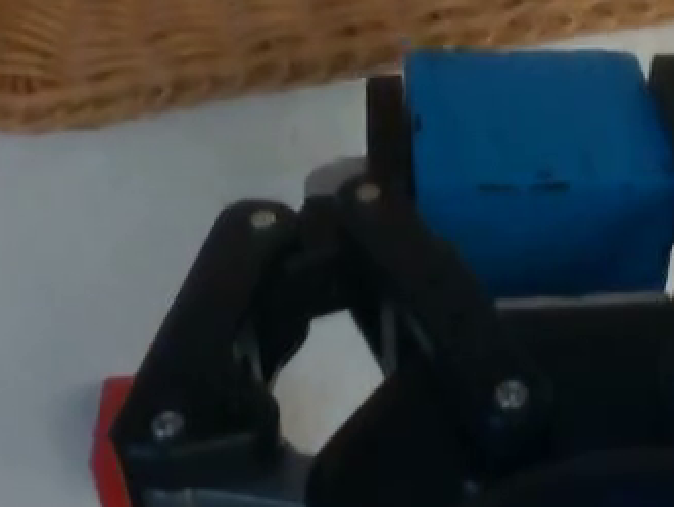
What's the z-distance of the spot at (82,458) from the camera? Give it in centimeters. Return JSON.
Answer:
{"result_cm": 53.7}
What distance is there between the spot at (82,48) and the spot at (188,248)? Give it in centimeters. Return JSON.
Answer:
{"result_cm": 11.8}
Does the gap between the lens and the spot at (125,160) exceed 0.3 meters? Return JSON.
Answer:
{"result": true}
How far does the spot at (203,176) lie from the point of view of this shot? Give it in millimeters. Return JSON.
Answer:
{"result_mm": 459}
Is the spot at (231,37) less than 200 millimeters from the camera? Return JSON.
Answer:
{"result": false}
